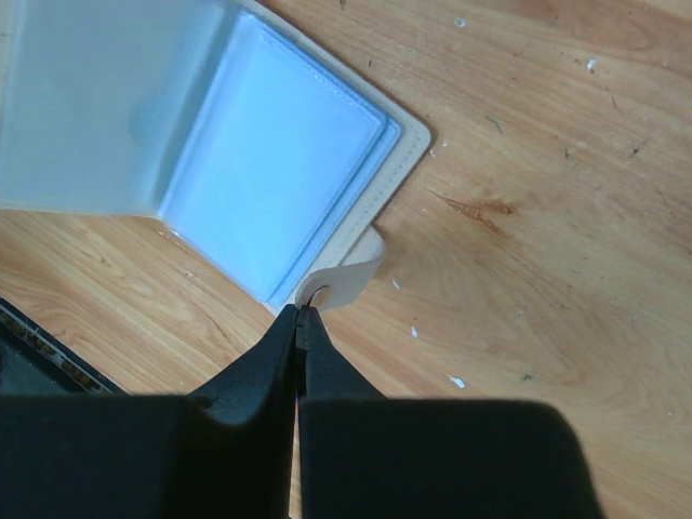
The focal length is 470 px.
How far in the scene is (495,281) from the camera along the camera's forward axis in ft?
0.553

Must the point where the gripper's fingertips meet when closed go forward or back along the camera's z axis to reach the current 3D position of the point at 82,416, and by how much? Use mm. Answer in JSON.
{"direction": "back", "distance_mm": 117}

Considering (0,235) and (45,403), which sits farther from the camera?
(0,235)

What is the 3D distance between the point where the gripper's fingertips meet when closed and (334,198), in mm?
49

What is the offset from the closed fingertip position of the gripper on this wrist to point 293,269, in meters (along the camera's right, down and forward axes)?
(-0.007, -0.015, 0.042)

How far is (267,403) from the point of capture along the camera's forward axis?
2.89 inches

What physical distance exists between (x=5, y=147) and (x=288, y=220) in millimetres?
100

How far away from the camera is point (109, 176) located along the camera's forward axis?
0.178 meters

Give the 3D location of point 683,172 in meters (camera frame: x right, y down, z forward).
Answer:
(0.097, -0.025, 0.137)

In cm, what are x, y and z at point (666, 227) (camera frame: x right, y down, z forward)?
(9.6, -1.0, 14.4)

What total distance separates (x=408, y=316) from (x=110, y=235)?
15.7 cm

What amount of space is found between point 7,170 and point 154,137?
5.2cm

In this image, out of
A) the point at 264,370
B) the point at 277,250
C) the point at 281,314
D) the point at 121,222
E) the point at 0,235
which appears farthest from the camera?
the point at 0,235

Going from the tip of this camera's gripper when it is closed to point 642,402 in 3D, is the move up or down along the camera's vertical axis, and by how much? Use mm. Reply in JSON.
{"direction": "down", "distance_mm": 31}

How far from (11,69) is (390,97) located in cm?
12.0

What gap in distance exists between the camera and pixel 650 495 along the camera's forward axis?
0.576ft

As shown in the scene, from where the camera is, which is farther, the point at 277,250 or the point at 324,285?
the point at 277,250

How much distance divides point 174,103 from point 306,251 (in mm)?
76

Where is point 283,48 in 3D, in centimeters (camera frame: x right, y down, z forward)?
(-2.2, -7.5, 16.2)

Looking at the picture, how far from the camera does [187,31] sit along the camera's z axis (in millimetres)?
160

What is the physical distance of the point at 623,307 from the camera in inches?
6.15

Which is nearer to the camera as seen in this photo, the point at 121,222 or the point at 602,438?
the point at 602,438

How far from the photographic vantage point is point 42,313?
0.917 feet

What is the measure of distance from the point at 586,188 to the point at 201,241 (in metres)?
0.150

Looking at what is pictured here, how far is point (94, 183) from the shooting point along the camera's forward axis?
17.6 centimetres

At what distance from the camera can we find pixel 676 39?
5.03 inches

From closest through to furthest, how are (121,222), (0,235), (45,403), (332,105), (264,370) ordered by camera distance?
(45,403) < (264,370) < (332,105) < (121,222) < (0,235)
